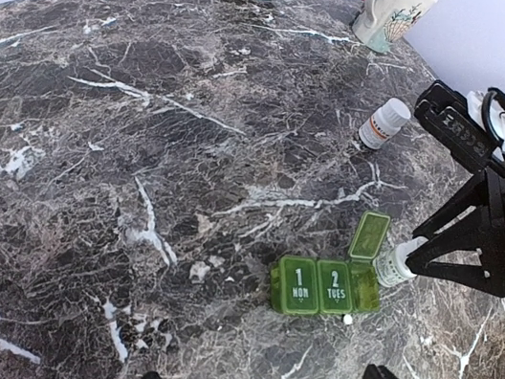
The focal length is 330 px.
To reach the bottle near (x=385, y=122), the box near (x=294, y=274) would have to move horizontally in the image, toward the right.
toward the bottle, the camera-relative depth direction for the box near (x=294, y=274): farther
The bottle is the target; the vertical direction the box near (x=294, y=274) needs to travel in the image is up.
